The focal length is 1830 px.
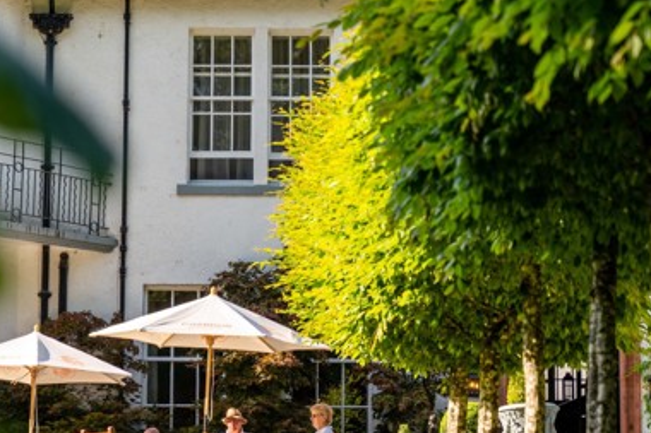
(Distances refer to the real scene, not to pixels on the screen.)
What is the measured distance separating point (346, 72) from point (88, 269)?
13.6 metres

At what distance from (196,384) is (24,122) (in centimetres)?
2422

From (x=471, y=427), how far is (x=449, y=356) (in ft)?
21.2

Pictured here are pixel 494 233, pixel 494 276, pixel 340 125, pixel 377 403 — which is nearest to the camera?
pixel 494 233

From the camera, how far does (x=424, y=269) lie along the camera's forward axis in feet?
51.5

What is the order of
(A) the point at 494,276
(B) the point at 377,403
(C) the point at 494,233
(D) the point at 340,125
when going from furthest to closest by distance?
(B) the point at 377,403 → (D) the point at 340,125 → (A) the point at 494,276 → (C) the point at 494,233

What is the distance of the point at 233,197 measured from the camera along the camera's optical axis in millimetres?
24941

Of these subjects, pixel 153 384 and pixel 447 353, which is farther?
pixel 153 384

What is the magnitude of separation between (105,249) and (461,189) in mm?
13945

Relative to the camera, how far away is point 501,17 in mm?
9660

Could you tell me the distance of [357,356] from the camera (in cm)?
1817

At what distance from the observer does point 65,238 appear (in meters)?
23.7

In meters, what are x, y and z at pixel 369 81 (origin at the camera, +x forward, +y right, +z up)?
(12.25, 0.29, 0.91)

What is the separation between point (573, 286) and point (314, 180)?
4662mm

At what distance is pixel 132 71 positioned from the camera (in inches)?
979

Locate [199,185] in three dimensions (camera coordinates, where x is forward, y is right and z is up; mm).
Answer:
(24786, -1712, 418)

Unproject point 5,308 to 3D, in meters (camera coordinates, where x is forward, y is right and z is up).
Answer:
(0.45, -0.08, -0.02)

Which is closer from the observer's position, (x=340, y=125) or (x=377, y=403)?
(x=340, y=125)

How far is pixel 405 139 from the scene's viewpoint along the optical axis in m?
12.1

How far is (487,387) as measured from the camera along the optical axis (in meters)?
16.4

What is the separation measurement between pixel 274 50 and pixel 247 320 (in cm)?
610

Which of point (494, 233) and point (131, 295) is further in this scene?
point (131, 295)

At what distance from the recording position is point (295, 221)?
68.7 ft
